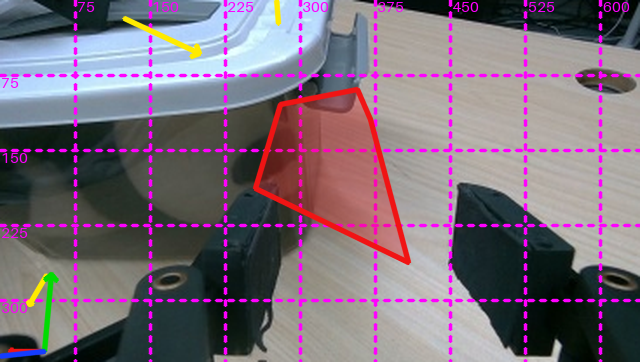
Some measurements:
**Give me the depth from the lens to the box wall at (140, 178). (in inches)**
7.9in.

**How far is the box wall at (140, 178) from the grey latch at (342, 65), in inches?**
4.8in.

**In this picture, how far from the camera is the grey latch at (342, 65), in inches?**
8.2in.

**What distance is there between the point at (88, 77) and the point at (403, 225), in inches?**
7.5in.

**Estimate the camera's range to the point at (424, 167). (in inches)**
11.5in.

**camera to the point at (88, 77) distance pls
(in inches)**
6.1in.

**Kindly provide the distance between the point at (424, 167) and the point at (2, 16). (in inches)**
10.9in.

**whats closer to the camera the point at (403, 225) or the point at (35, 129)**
The point at (35, 129).

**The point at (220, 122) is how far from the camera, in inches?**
6.7in.

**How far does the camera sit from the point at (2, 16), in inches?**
8.5in.

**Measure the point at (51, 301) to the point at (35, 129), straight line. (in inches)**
4.9in.

